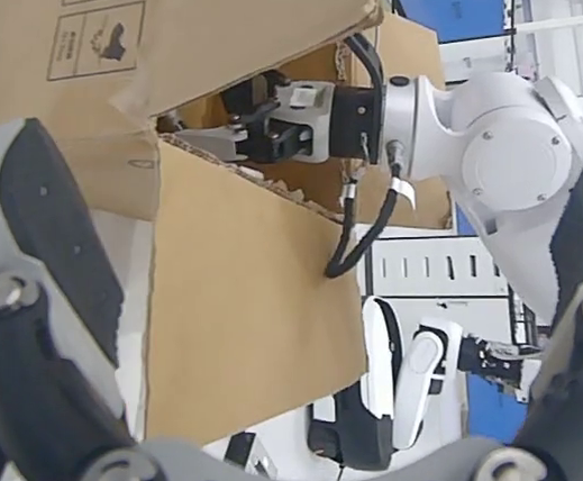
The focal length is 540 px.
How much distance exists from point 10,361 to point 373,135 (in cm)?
32.8

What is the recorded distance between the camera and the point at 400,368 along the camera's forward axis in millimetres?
2513

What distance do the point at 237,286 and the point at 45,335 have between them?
179 mm

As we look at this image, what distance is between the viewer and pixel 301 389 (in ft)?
1.06

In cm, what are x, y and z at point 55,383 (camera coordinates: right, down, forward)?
(-3.2, 1.9, 7.8)

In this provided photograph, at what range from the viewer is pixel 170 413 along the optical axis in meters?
0.21

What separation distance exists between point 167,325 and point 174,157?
0.07 metres

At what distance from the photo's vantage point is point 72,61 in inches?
9.06

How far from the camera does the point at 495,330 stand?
10.185 ft

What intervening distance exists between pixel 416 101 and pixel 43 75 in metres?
0.24

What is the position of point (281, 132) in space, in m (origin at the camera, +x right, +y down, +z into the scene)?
(-0.007, -0.079, 0.386)

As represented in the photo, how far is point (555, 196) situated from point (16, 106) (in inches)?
13.07

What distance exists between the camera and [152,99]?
8.17 inches

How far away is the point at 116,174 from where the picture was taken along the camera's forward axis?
0.25 metres

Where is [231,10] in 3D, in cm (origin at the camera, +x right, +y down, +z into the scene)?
(-2.1, -7.8, 17.4)

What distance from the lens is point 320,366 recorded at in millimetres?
353

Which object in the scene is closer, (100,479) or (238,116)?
(100,479)

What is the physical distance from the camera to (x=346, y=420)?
239.1 cm

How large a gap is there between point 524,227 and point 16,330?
36.4 cm
